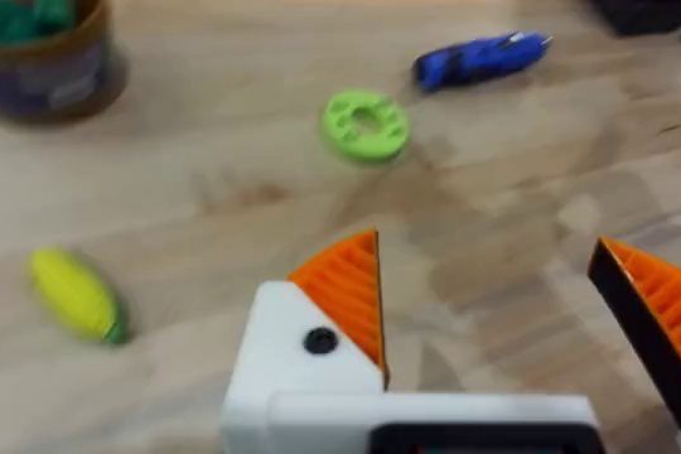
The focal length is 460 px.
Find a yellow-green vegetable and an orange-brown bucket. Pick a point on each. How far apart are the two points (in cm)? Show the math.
Yellow-green vegetable: at (77, 294), depth ~ 31.5 cm
Orange-brown bucket: at (54, 77), depth ~ 34.6 cm
Offset across the image ~ 16.4 cm
Depth offset = 34.6 - 31.5 = 3.1 cm
Total distance = sqrt(offset across the image**2 + depth offset**2) = sqrt(16.4**2 + 3.1**2) = 16.7 cm
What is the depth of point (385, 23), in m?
0.591
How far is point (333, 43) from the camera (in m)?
0.545
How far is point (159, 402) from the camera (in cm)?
32.8
